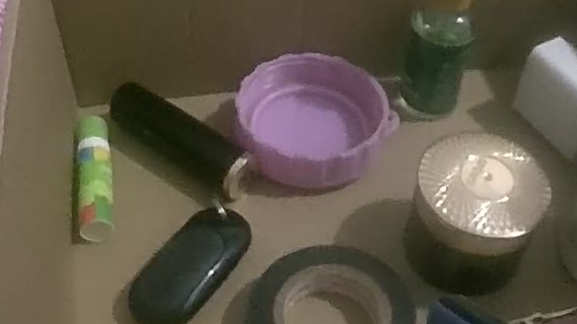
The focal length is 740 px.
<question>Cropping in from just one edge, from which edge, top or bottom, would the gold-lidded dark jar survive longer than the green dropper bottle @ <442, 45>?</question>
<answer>top</answer>
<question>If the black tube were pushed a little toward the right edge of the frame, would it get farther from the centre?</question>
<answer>no</answer>
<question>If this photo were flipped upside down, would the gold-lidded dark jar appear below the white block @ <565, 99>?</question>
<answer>no</answer>
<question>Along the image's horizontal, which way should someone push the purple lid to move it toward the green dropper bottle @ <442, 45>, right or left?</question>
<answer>right</answer>
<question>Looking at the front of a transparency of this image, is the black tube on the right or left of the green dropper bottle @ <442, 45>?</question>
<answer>left</answer>
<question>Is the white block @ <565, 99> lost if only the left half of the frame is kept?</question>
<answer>yes</answer>
